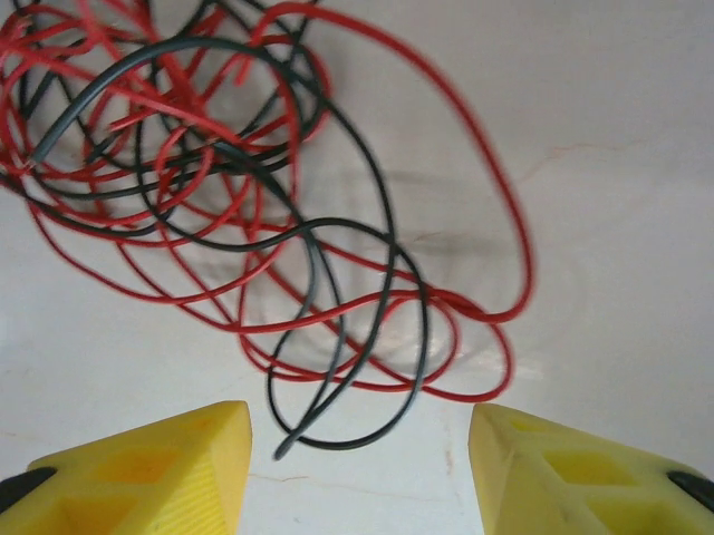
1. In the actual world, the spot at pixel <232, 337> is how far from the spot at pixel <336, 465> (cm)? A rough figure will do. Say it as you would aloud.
nine centimetres
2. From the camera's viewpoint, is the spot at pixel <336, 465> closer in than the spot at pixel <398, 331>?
nope
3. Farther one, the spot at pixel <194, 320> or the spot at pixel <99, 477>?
the spot at pixel <194, 320>
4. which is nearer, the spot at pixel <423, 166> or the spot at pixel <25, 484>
the spot at pixel <25, 484>
